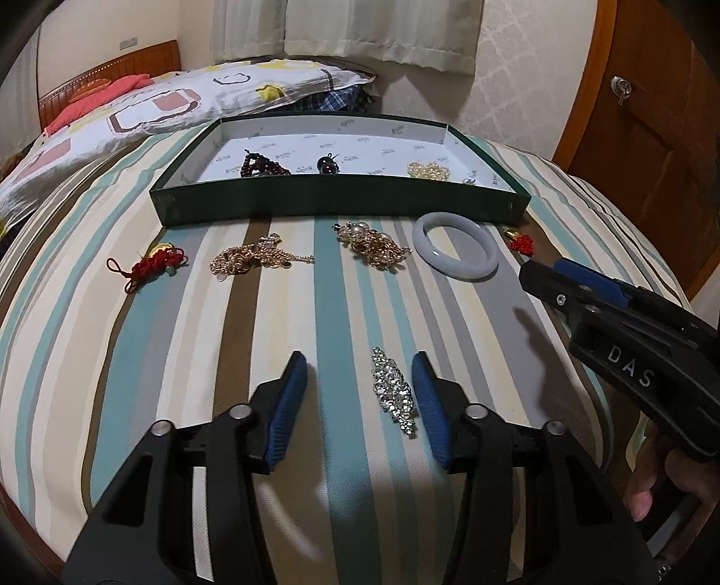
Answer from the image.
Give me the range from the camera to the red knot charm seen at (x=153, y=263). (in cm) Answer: About 14.8 cm from the camera.
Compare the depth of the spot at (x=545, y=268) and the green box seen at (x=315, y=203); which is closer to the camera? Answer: The spot at (x=545, y=268), I think.
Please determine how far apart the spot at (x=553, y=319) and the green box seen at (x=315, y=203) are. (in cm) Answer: Close to 19.7 cm.
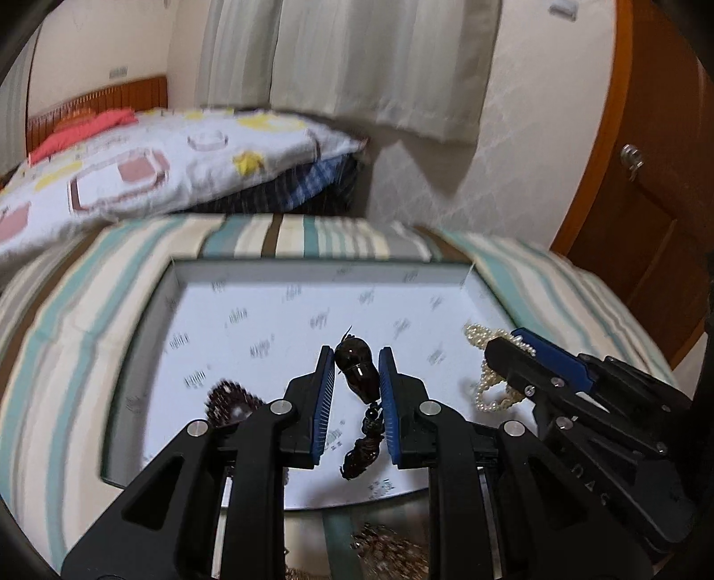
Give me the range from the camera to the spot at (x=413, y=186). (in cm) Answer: About 88.9 cm from the camera.
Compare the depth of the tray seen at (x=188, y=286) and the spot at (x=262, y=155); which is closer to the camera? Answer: The tray seen at (x=188, y=286), I think.
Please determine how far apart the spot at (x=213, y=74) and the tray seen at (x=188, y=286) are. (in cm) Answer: Close to 144.2 cm.
